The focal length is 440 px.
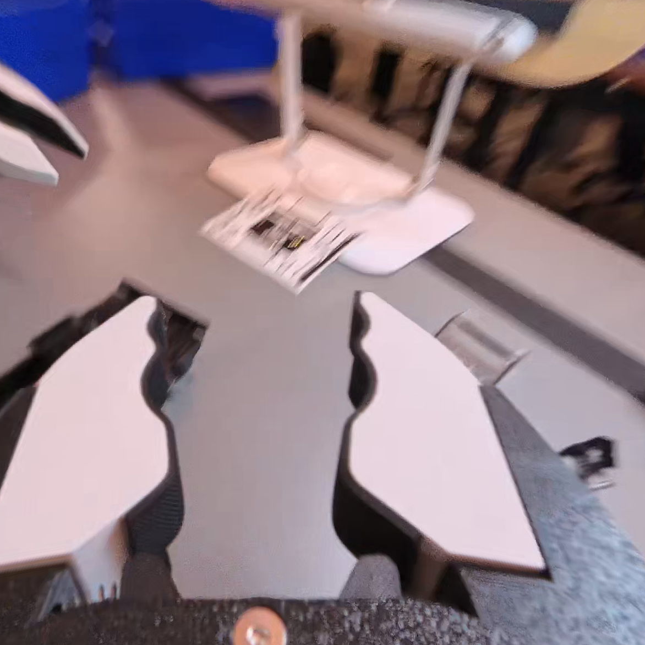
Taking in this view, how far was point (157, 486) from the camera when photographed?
6.7 cm

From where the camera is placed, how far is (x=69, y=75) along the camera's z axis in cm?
48.6

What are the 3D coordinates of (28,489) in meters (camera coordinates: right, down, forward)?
(-0.047, 0.027, 0.064)

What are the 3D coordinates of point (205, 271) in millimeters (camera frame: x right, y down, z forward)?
(-90, -38, 320)

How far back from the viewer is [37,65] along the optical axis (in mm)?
434

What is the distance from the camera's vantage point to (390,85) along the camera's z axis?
247.0 cm

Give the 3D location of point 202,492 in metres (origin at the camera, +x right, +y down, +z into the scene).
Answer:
(-0.058, 0.080, 0.201)

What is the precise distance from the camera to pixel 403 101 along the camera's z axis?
10.146ft

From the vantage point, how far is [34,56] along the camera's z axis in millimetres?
425

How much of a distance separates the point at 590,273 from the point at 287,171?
29.2cm

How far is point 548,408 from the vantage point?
0.957ft

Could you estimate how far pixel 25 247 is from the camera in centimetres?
29.6

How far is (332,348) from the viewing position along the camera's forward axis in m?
0.290
